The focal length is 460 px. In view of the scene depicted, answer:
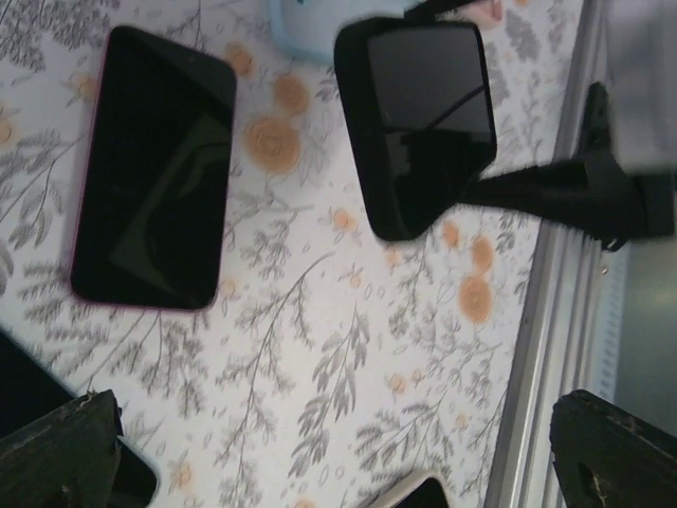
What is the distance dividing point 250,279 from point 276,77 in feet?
0.439

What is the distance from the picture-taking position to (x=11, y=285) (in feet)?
0.638

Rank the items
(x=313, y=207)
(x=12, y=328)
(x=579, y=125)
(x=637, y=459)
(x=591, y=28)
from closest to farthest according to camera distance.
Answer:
(x=637, y=459)
(x=12, y=328)
(x=313, y=207)
(x=579, y=125)
(x=591, y=28)

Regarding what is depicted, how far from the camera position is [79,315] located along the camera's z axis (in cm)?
20.8

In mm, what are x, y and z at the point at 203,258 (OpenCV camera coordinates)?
(-71, 3, 240)

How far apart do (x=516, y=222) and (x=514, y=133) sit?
91 millimetres

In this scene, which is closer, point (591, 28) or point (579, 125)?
point (579, 125)

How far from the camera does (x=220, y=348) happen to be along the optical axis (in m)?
0.244

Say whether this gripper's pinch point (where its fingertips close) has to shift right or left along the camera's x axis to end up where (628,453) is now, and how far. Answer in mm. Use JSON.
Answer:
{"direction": "right", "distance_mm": 45}

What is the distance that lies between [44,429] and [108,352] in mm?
153

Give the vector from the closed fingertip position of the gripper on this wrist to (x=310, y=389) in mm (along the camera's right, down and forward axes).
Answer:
(-16, 46, 176)

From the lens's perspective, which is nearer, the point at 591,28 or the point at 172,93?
the point at 172,93

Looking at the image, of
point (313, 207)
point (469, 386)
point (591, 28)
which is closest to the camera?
point (313, 207)

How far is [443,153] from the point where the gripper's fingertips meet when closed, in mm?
132

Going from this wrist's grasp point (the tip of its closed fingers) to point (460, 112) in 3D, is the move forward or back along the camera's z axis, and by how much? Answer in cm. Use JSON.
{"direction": "forward", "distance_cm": 11.0}

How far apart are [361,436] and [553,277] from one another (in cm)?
26.0

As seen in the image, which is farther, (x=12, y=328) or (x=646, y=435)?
(x=12, y=328)

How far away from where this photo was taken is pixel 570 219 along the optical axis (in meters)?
0.181

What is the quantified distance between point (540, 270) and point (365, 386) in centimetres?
23.2

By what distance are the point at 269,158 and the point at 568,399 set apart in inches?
9.01

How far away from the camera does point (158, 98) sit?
23.8 cm

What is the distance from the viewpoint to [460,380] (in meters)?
0.347

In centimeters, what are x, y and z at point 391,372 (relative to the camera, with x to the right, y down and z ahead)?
(3.6, 7.9, 30.9)

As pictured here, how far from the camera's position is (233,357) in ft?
0.813

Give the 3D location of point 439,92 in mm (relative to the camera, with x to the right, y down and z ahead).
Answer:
(42, -68, 193)

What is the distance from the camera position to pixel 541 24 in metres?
0.516

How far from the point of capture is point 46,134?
0.696ft
